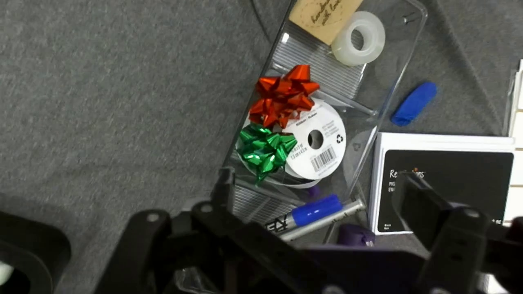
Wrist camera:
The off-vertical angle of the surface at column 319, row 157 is 73°.
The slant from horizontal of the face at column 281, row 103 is 45°.
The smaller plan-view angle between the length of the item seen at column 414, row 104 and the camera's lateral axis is 47°.
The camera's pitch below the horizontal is 75°.
